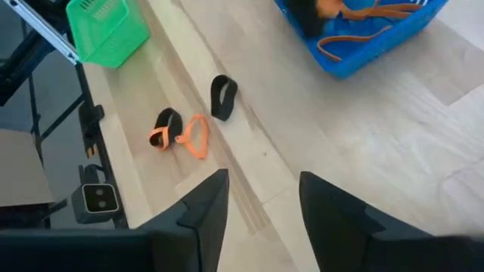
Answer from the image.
Q1. Which half of the picture would contain the green basket at column 107, row 21, left or right, after a flip that keeps the top and bottom edges where they are?
A1. Right

Q2. If the blue basket at column 409, row 26 were pushed a little toward the right edge of the frame, would it get farther from the centre?
A2. Yes

